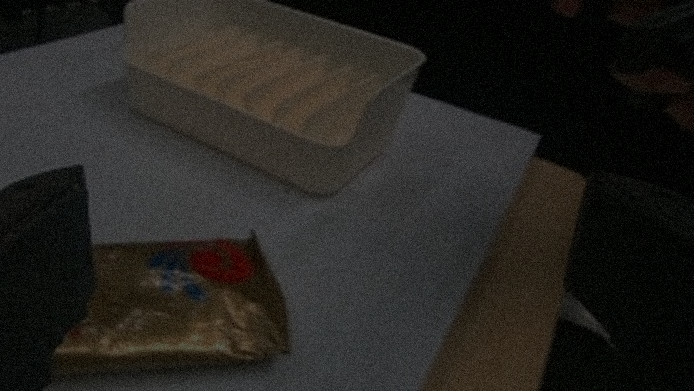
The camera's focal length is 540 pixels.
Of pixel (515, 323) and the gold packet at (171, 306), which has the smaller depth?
The gold packet at (171, 306).
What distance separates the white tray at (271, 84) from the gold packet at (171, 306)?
Approximately 0.214 m.
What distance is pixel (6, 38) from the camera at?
Approximately 2.014 m.
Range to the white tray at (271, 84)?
Approximately 0.418 m.
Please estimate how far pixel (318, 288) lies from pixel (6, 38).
Approximately 2.289 m.
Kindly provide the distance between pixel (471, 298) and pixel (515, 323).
Approximately 0.031 m.
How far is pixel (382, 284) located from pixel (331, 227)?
Approximately 0.061 m.
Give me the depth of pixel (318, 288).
Approximately 0.331 m.
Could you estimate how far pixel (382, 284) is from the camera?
Approximately 0.347 m.
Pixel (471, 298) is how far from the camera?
Approximately 0.383 m.
